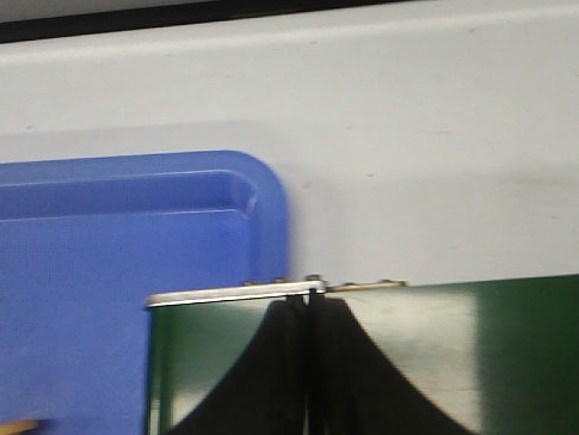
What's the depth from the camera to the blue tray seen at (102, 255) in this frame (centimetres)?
It's 32.6cm away.
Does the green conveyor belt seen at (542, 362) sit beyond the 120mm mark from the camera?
yes
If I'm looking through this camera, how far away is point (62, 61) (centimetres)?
Point (62, 61) sits about 37.1cm away.
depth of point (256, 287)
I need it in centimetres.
Around 24.8cm.
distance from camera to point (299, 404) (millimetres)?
The depth is 88mm.
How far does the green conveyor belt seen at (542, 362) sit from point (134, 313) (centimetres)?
20.0cm
